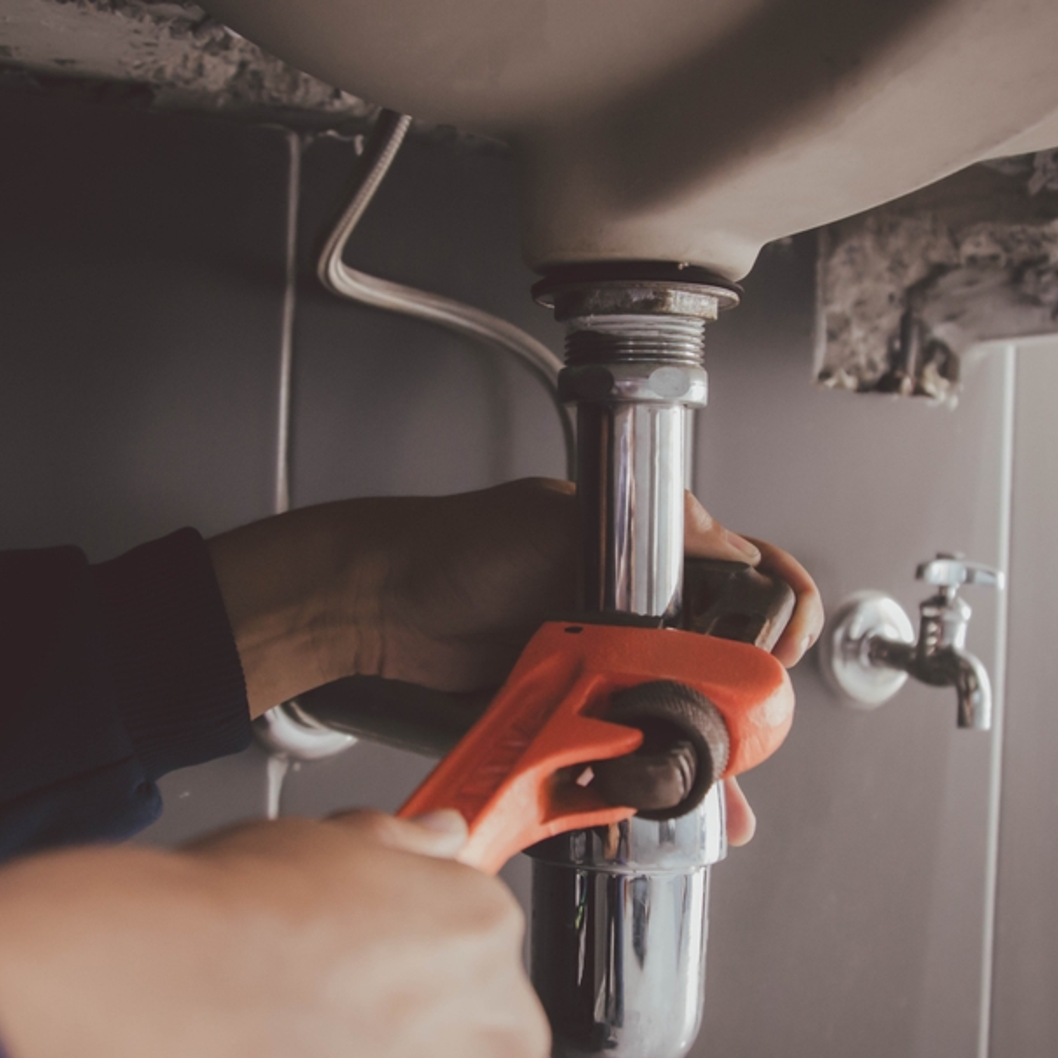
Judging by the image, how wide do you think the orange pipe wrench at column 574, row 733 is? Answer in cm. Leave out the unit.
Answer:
5.7
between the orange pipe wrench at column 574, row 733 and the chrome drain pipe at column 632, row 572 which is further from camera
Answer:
chrome drain pipe
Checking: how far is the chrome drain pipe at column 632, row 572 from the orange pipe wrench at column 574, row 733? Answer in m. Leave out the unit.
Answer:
0.083
